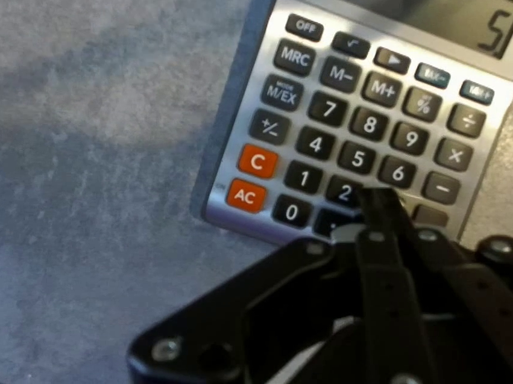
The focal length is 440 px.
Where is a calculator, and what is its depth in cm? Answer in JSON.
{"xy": [401, 35], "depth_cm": 17.3}
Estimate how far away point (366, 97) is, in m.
0.173
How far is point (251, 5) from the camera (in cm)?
18.4
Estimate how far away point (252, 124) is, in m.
0.170
